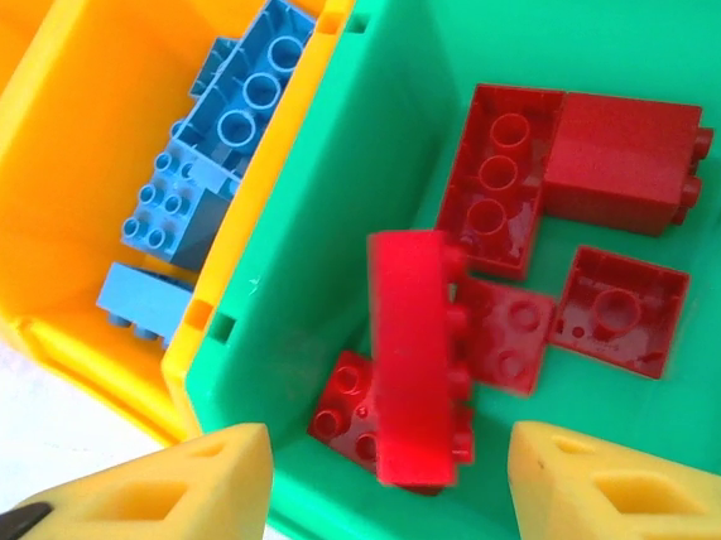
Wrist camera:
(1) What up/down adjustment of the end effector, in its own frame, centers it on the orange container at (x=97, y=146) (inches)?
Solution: Move the gripper 1.0 in up.
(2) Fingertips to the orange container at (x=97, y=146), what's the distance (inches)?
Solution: The orange container at (x=97, y=146) is 7.0 in away.
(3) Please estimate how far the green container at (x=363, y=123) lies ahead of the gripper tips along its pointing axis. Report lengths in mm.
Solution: Close to 75 mm.
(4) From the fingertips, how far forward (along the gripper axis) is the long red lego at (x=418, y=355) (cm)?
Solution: The long red lego at (x=418, y=355): 3.6 cm.
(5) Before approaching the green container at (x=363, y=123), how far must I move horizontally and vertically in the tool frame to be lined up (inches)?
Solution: Move 0.3 in left and 1.8 in up.
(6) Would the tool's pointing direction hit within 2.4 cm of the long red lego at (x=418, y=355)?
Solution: Yep
